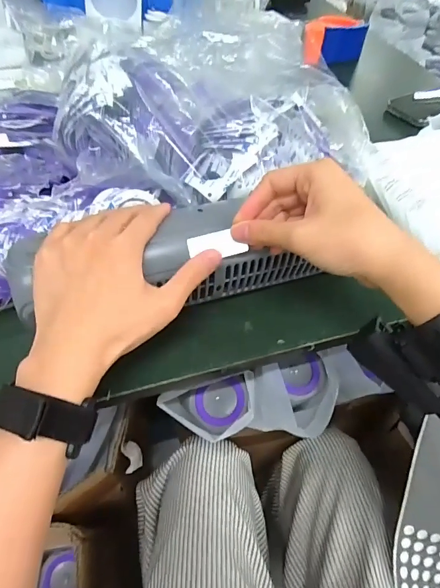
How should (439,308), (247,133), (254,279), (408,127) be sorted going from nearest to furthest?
(439,308) → (254,279) → (247,133) → (408,127)

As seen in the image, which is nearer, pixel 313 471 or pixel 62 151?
pixel 62 151

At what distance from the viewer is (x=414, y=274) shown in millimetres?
220

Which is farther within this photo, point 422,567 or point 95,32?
point 95,32

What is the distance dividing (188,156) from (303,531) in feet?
1.500

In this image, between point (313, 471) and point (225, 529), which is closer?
point (225, 529)

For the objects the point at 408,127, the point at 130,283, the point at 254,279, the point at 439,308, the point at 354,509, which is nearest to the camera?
the point at 439,308

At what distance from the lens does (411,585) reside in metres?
0.385

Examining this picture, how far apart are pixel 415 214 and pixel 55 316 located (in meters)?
0.352

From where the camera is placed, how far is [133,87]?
14.78 inches

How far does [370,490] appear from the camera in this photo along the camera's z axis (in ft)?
1.498

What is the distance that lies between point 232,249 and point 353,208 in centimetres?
9.6

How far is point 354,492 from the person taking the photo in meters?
0.453

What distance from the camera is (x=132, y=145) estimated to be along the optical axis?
0.362 metres

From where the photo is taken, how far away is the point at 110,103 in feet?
1.168

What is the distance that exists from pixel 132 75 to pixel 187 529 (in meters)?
0.495

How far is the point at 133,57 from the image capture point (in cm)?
43.9

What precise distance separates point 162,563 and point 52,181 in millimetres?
421

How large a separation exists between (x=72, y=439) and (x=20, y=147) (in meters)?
0.340

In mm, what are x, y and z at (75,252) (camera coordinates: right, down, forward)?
(-97, -28, 254)

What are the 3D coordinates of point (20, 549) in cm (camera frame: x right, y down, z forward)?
(-10.2, 13.1, 19.3)

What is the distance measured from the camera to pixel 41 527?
0.670 feet

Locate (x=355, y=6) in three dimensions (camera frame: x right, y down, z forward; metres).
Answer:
(0.495, -1.047, 1.374)
